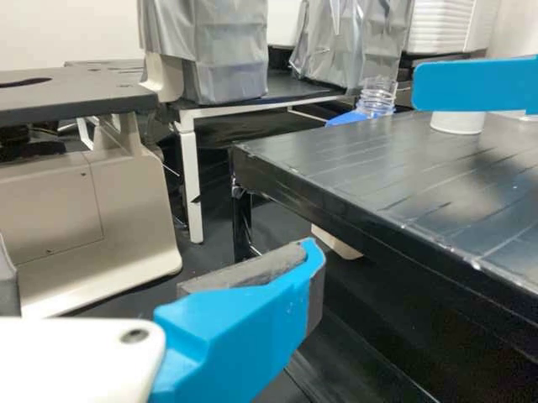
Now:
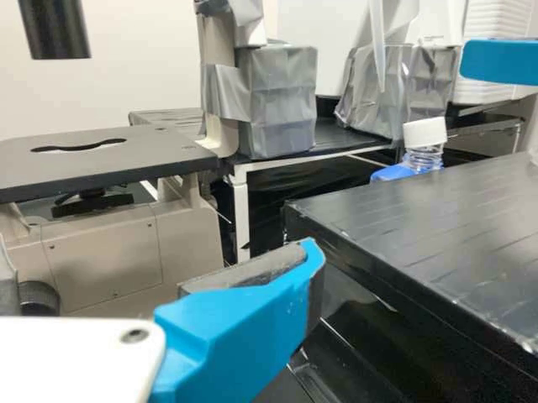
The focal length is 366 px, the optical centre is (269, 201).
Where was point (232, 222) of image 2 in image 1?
[180, 174]
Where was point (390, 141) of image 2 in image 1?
[344, 90]
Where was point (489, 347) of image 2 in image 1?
[438, 269]
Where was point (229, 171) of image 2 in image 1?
[175, 118]
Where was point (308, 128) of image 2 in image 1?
[259, 72]
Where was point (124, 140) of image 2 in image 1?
[50, 79]
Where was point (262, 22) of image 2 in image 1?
out of view
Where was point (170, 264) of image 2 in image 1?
[111, 218]
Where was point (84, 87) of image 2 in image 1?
[10, 33]
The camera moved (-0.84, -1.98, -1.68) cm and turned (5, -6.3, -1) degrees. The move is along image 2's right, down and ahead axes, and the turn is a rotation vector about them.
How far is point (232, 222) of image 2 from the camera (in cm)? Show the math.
Match in image 1: (180, 174)
Lens distortion: small
With the camera's turn undone = (180, 174) rotated by (-5, 6.3, 1) degrees = (222, 205)
Parallax in y = 205 - 222 = -17 px
Pixels from centre = 205 - 201 = 4 px
Depth = (focal length · move down - pixels from centre · move ahead) / parallax = (366 · (-1.98) - 4 · (-1.68)) / (-17) = (-724.68 - (-6.72)) / (-17) = -717.96 / (-17) = 42.2 cm
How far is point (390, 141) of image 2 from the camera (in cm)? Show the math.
Match in image 1: (344, 90)
Lens distortion: small
With the camera's turn undone = (344, 90) rotated by (-5, 6.3, 1) degrees = (387, 123)
Parallax in y = 123 - 141 = -18 px
Pixels from centre = 123 - 201 = -78 px
Depth = (focal length · move down - pixels from centre · move ahead) / parallax = (366 · (-1.98) - (-78) · (-1.68)) / (-18) = (-724.68 - 131.04) / (-18) = -855.72 / (-18) = 47.5 cm
